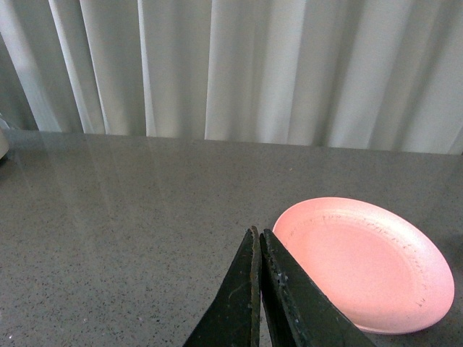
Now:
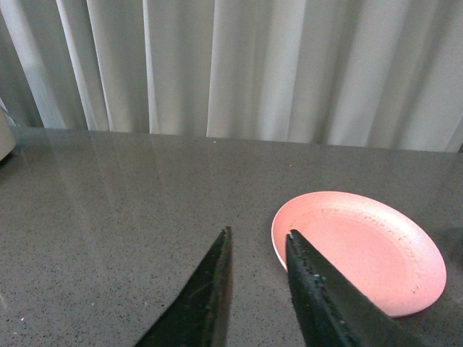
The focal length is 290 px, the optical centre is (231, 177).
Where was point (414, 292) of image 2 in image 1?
[420, 305]
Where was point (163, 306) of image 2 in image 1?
[158, 322]
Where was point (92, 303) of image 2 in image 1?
[85, 319]
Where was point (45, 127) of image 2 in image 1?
[40, 130]
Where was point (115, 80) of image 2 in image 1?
[110, 82]
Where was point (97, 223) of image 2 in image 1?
[91, 232]
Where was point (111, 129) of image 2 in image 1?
[107, 132]
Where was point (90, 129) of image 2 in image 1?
[85, 131]
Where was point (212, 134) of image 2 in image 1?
[210, 137]
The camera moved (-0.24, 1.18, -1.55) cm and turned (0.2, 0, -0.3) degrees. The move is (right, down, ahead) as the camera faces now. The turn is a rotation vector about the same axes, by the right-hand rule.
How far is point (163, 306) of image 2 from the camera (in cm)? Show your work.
Match in image 1: (158, 322)
Lens distortion: small
With the camera's turn undone = (158, 322) rotated by (-0.2, 0, 0.3) degrees = (157, 323)
Shift in y = 323 - 306 = 17 px
Pixels from centre = 323 - 177 = 146 px
Depth = (focal length * move down - pixels from centre * move ahead) / shift = (290 * 1.18 - 146 * (-1.55)) / 17 = (342.2 - (-226.3)) / 17 = 568.5 / 17 = 33.4 cm
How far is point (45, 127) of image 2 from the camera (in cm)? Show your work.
Match in image 1: (40, 130)
Lens distortion: small
With the camera's turn undone = (40, 130) rotated by (-0.2, 0, 0.3) degrees = (40, 130)
Shift in x = 40 - 45 = -5 px, too small to triangulate
Depth by eye ≈ 80.2 cm
